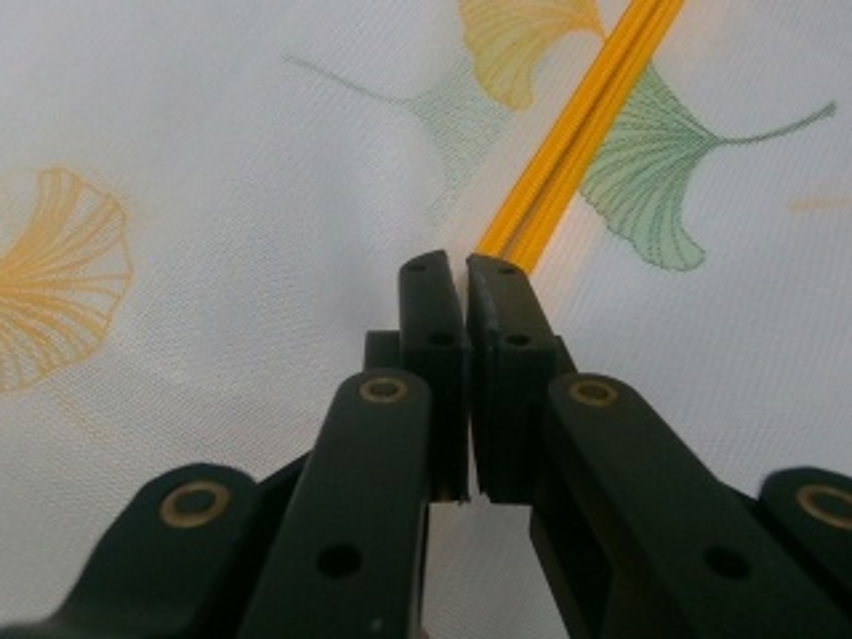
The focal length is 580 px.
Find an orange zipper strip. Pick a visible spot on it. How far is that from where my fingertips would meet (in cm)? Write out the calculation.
Where the fingertips would meet: pixel (469, 330), depth ≈ 11.2 cm
Orange zipper strip: pixel (579, 126), depth ≈ 13.1 cm
Forward = object depth − fingertip depth = 13.1 − 11.2 = 1.9 cm
Right of the fingertips ≈ 2.7 cm
Down from the fingertips ≈ -4.6 cm
Straight-line distance = √(forward² + right² + down²) = √(1.9² + 2.7² + (-4.6)²) = 5.7 cm
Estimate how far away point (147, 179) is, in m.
0.13
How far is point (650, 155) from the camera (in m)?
0.13
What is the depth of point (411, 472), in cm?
6.0
